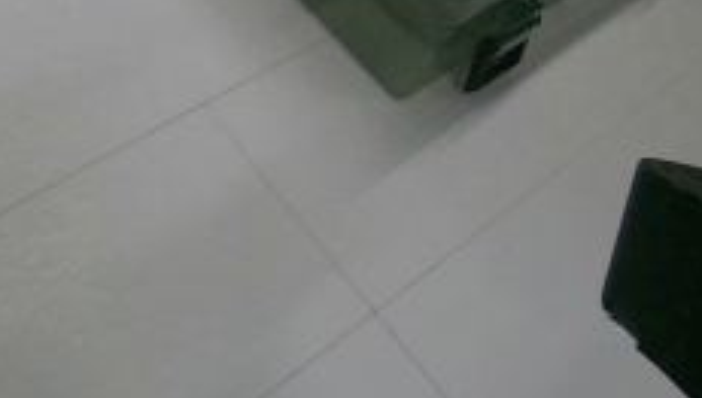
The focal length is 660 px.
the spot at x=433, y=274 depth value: 8.7 in
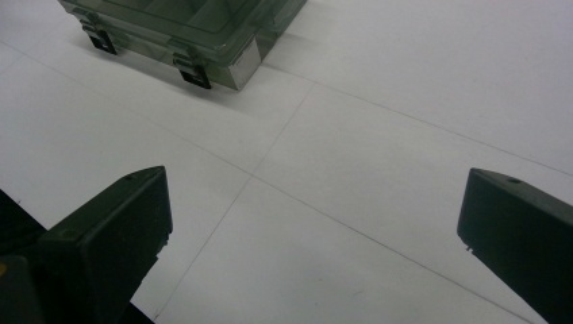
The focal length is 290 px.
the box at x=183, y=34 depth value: 8.5 in
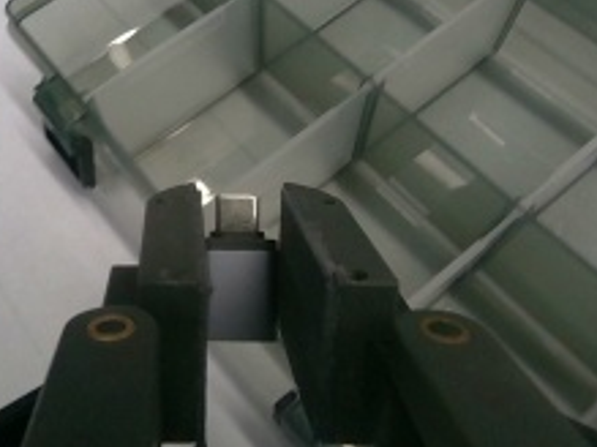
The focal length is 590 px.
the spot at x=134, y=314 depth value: 2.7 in
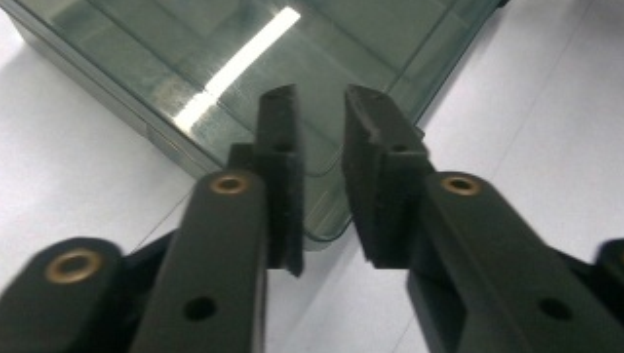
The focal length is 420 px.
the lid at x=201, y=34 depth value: 4.9 in
